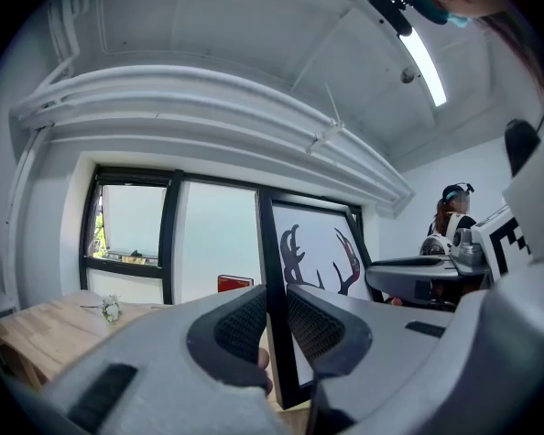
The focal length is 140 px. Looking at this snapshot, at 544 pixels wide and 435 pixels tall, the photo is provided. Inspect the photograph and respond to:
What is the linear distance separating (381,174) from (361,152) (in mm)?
664

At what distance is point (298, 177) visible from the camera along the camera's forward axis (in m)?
1.289

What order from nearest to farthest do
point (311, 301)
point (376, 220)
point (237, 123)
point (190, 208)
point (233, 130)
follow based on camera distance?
point (311, 301), point (237, 123), point (233, 130), point (190, 208), point (376, 220)

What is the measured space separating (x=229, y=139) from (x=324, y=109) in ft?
5.383

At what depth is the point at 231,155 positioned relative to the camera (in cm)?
104.2

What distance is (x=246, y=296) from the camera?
82mm

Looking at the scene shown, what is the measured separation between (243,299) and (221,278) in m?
0.595

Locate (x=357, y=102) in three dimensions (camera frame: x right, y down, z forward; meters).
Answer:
(1.395, -1.896, 1.638)

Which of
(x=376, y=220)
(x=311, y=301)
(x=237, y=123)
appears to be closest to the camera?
(x=311, y=301)

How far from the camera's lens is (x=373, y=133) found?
221.0cm

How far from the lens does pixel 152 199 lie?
100.9 centimetres

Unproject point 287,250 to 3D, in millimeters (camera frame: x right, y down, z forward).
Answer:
(14, 30, 124)

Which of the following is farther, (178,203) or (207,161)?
(178,203)

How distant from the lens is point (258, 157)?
1.144 meters

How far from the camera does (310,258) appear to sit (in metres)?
0.127

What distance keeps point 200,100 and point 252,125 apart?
1.272 feet

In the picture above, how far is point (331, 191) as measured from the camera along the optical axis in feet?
5.077

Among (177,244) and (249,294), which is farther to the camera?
(177,244)

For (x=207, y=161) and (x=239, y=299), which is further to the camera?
(x=207, y=161)

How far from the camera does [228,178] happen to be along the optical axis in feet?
4.169

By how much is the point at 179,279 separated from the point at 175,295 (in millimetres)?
148

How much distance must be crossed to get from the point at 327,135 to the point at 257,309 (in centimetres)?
117.5

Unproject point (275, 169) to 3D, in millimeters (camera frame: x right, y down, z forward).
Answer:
(28, -426, 1191)
